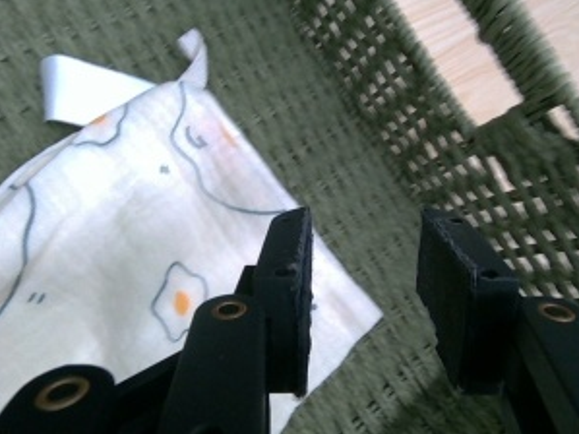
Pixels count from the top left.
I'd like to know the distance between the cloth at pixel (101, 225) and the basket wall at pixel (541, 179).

approximately 17.9 cm

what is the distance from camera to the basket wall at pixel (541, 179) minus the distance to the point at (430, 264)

approximately 6.0 cm

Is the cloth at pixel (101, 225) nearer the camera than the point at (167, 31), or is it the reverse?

the cloth at pixel (101, 225)

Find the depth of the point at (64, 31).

approximately 20.5 cm

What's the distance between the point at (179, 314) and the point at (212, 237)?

approximately 3.7 cm

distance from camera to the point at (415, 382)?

approximately 21.4 cm

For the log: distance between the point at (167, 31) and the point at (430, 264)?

approximately 18.7 cm

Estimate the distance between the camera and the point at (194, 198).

approximately 19.7 cm

